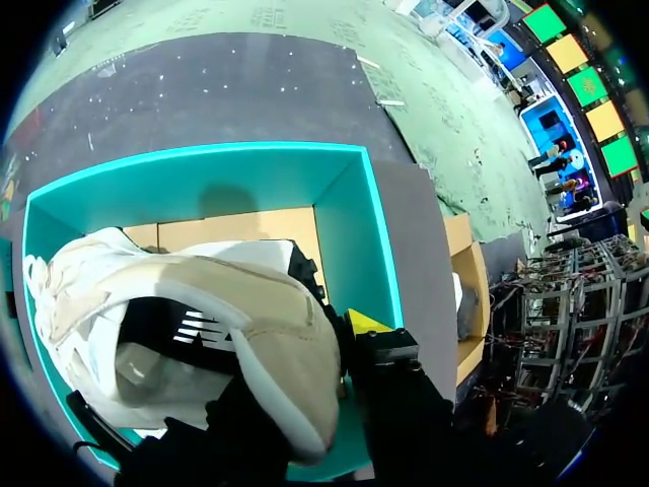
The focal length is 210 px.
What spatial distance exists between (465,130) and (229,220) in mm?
2958

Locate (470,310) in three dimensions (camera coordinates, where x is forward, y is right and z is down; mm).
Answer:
(1009, 827, 454)

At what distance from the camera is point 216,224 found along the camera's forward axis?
23.6cm

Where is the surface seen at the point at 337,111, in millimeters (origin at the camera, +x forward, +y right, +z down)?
(1395, 57, -898)

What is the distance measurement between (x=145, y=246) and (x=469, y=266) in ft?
4.389

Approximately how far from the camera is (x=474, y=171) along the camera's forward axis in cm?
192.8

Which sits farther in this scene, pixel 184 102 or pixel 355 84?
pixel 355 84

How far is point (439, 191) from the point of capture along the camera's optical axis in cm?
157.7

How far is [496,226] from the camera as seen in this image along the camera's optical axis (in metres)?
1.932

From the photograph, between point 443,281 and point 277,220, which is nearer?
point 277,220

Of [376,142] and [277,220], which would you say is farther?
[376,142]

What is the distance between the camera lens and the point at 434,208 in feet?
1.308

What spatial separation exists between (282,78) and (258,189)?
62.80 inches

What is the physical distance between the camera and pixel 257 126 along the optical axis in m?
1.148

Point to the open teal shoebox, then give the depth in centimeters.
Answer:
[351, 233], 19.9 centimeters

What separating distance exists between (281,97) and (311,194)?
4.533 ft

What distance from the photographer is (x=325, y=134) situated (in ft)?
4.296

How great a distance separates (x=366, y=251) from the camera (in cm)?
17.8
